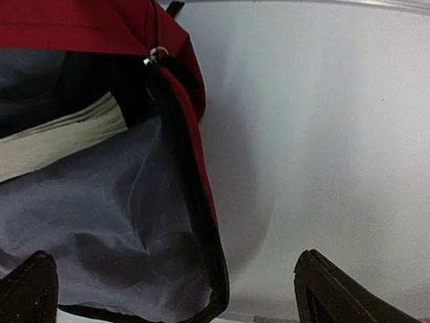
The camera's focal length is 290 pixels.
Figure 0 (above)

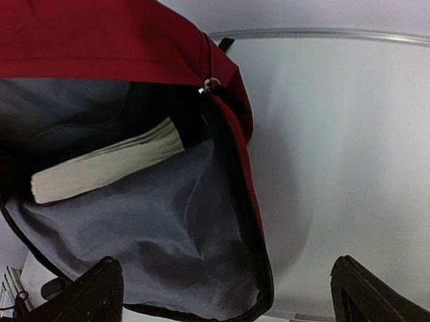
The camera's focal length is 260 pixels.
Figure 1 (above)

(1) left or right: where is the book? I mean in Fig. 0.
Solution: left
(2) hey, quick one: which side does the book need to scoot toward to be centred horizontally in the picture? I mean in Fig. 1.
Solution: right
